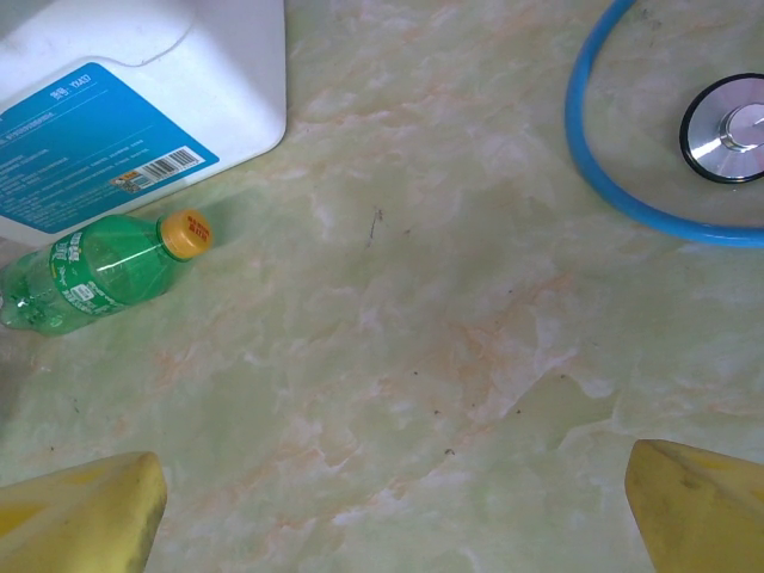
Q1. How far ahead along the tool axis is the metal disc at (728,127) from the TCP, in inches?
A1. Approx. 5 in.

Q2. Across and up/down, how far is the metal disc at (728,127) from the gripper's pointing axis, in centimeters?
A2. Right 14 cm, up 5 cm.

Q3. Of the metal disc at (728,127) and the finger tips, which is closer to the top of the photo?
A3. The metal disc at (728,127).

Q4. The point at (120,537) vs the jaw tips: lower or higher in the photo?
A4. Lower.

